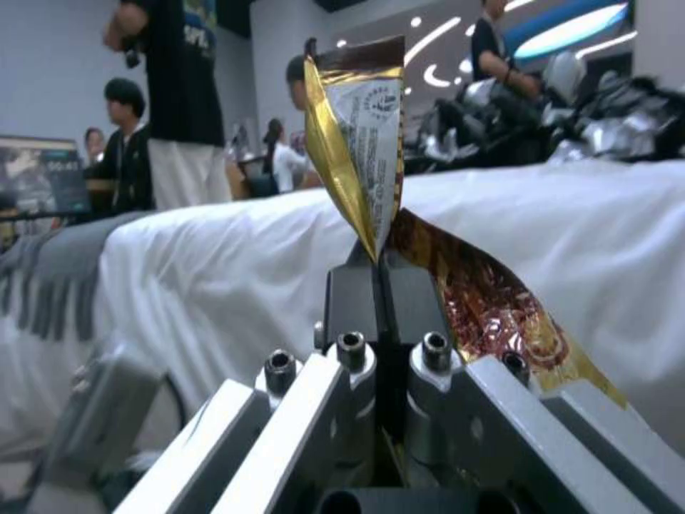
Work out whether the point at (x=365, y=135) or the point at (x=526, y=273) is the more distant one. the point at (x=526, y=273)
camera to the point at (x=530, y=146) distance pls 32.6 inches
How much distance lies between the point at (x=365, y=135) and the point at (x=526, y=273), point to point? 8.2 inches
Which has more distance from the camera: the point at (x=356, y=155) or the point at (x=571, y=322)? the point at (x=571, y=322)
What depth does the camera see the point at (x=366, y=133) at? 5.0 inches
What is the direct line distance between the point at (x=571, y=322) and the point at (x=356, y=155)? 8.4 inches
